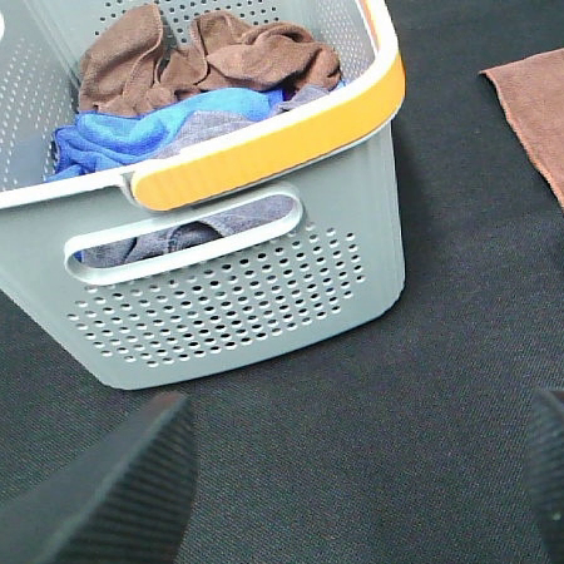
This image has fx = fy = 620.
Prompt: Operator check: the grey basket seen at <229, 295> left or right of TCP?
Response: Left

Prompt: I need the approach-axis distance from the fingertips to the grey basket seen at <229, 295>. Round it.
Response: 24cm

